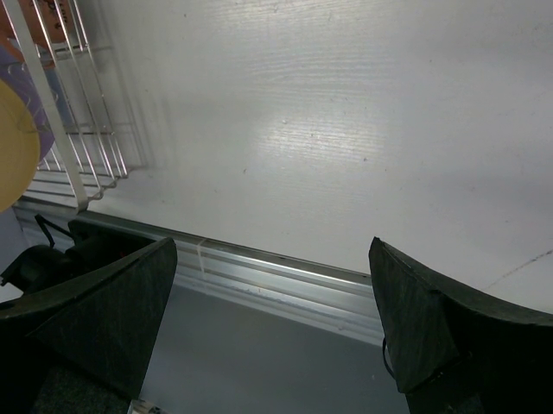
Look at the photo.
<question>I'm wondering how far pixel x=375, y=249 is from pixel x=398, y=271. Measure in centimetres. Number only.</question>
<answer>3.0</answer>
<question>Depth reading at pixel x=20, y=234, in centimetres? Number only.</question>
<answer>73.7</answer>
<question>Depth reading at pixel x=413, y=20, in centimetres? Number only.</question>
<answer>27.4</answer>
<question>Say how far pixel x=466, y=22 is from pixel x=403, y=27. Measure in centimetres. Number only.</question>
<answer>4.6</answer>
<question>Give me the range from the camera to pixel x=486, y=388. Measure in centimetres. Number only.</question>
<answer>6.5</answer>
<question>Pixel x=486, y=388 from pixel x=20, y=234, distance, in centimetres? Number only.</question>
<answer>91.4</answer>
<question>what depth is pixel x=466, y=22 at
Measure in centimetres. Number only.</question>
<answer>26.0</answer>
